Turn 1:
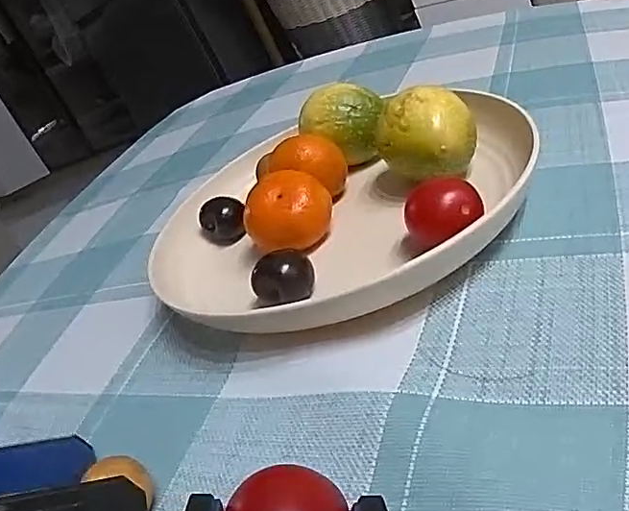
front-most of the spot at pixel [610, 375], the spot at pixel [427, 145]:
spot at pixel [610, 375]
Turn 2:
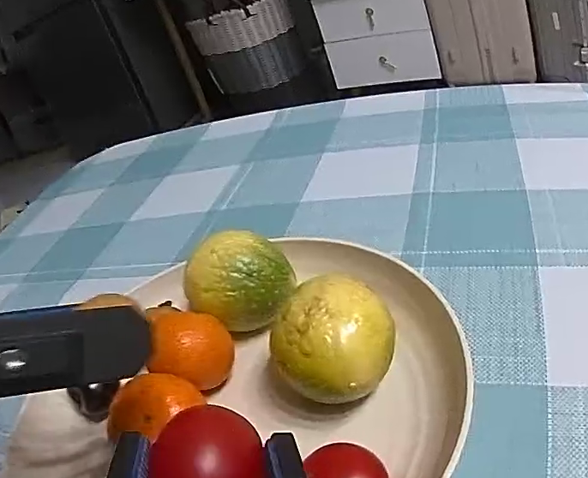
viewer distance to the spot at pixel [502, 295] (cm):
24.0
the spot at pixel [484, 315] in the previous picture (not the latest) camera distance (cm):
20.6
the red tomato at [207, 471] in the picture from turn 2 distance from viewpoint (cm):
10.9
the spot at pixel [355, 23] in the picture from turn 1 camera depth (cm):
175.8
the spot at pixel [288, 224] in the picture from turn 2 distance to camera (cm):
34.6
